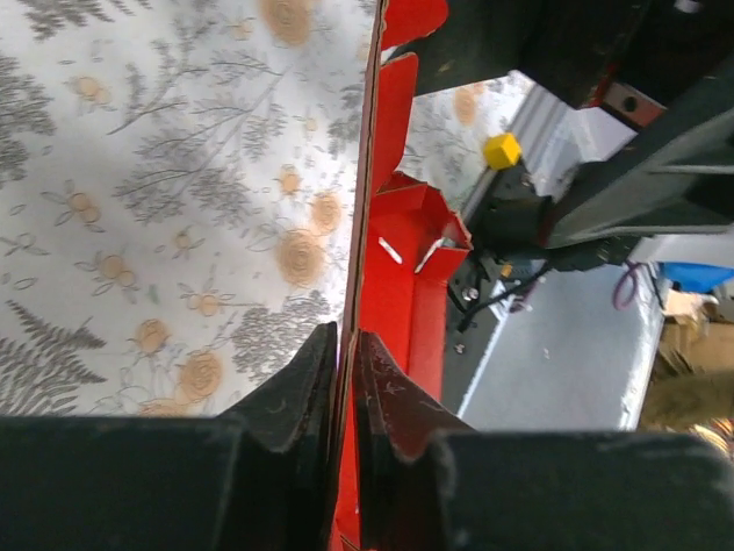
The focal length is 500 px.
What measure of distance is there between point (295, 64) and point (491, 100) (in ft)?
0.87

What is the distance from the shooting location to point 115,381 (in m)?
0.26

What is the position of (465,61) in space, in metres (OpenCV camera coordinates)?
(0.039, -0.085, 0.198)

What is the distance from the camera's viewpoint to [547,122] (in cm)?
63.2

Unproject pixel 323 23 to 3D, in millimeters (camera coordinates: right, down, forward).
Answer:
(-33, -187, 371)

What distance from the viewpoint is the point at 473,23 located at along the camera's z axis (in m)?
0.19

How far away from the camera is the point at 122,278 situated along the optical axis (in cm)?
26.6

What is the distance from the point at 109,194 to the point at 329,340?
7.60 inches

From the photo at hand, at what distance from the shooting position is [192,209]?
296mm

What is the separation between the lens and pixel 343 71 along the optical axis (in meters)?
0.39

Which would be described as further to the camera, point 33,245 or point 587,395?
point 587,395

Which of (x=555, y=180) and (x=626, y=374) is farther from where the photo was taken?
(x=626, y=374)

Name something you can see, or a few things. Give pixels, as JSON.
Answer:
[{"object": "thin red card", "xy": [389, 123]}]

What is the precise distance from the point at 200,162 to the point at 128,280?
83 millimetres

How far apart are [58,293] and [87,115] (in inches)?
3.67

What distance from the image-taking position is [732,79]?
13.0 centimetres

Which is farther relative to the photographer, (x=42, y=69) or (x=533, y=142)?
(x=533, y=142)

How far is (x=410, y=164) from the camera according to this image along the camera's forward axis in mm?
441
